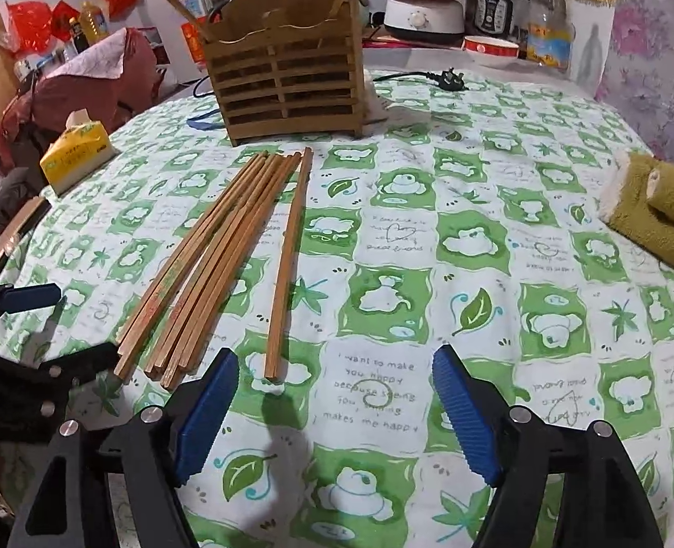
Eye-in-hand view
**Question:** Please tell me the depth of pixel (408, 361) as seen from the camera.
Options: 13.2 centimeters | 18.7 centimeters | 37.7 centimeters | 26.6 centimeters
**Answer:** 13.2 centimeters

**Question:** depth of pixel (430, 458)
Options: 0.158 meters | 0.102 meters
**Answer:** 0.102 meters

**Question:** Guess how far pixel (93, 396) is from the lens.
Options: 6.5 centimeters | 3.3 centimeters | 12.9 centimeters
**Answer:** 12.9 centimeters

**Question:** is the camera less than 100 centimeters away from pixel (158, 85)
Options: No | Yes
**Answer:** No

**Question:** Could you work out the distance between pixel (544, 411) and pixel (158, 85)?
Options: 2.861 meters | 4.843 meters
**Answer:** 2.861 meters

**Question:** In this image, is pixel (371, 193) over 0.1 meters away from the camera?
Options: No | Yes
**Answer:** Yes

